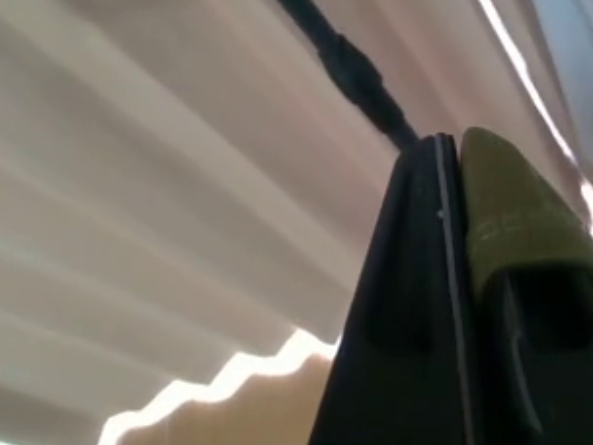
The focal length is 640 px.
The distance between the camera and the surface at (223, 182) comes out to 34.1 in.
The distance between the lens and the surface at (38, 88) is 29.2 in.
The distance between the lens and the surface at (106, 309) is 43.2 in.
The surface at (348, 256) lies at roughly 40.2 in from the camera.
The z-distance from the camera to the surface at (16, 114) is 30.5 in.
